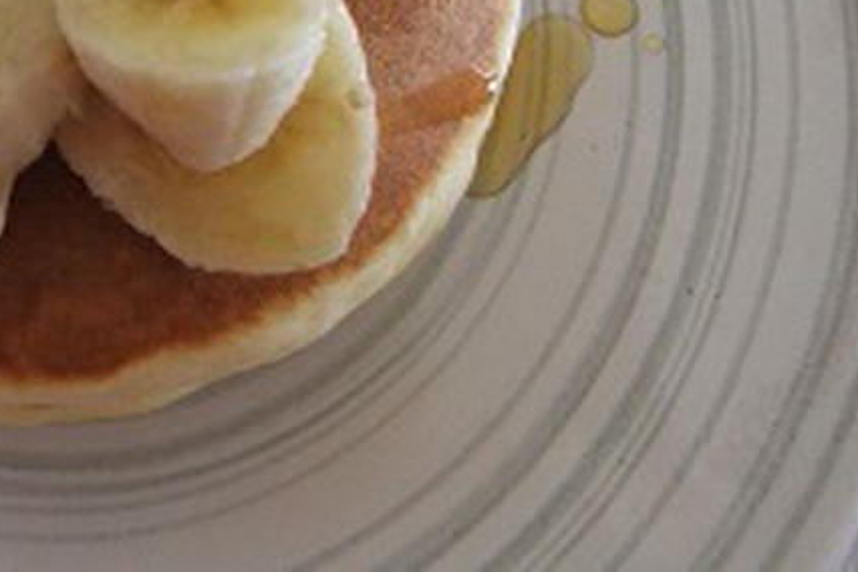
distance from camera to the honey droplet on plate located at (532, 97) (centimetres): 39.8
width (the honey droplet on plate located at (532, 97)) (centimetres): 0.9
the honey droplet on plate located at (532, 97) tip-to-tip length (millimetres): 25
